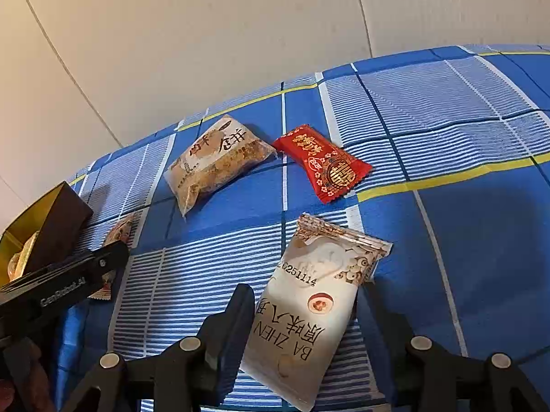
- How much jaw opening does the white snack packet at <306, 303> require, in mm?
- 40 millimetres
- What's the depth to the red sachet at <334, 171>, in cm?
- 16.5 centimetres
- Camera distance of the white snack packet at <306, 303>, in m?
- 0.117 metres
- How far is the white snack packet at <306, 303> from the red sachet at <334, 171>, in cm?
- 8.2 centimetres
